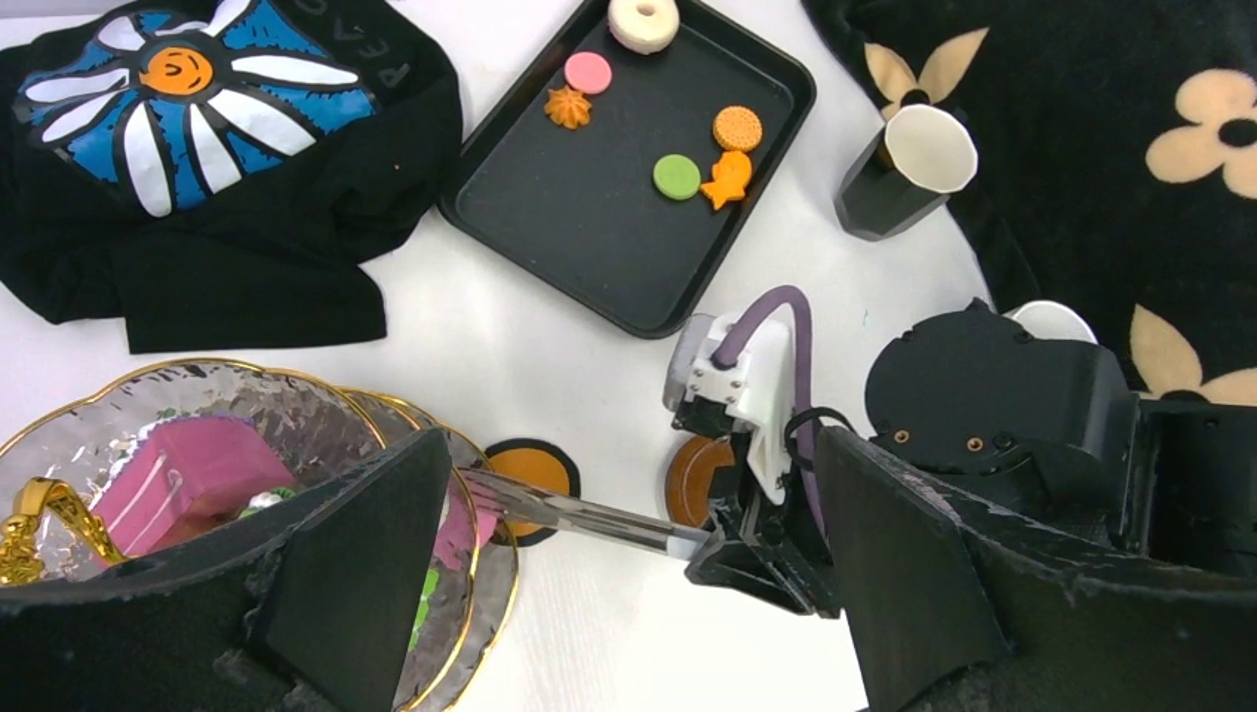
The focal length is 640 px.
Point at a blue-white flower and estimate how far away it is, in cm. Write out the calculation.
Location: (190, 100)
Edge pixels: (67, 159), (303, 34)
Size in the image = sqrt((303 - 67)^2 + (159 - 34)^2) = 267 px
Actual size ≈ 18.1 cm
Depth = focal length * actual size / size in the image = 640 * 18.1 / 267 = 43.4 cm
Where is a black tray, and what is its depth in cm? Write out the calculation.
Location: (552, 196)
Edge pixels: (521, 79), (746, 217)
Size in the image = sqrt((746 - 521)^2 + (217 - 79)^2) = 264 px
Actual size ≈ 23.9 cm
Depth = focal length * actual size / size in the image = 640 * 23.9 / 264 = 57.9 cm
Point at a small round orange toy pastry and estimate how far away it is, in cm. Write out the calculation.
Location: (740, 129)
Edge pixels: (713, 129), (762, 129)
Size in the image = 762 - 713 = 49 px
Actual size ≈ 4.8 cm
Depth = focal length * actual size / size in the image = 640 * 4.8 / 49 = 62.7 cm
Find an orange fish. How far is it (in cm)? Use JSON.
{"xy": [731, 171], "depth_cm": 59.7}
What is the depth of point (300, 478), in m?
0.254
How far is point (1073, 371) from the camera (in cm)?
17.9
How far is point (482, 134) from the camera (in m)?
0.550
